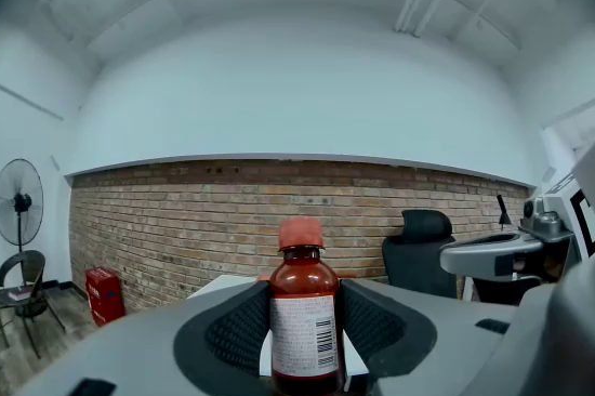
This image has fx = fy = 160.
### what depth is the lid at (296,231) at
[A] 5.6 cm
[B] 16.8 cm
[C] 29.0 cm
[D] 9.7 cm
[D] 9.7 cm

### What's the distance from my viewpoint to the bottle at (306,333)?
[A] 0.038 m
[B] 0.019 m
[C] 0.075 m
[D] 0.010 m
[C] 0.075 m

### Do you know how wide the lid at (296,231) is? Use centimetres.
1.7 cm

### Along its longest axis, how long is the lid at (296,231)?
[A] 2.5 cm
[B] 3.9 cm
[A] 2.5 cm

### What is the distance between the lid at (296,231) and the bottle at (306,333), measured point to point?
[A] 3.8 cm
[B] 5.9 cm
[B] 5.9 cm

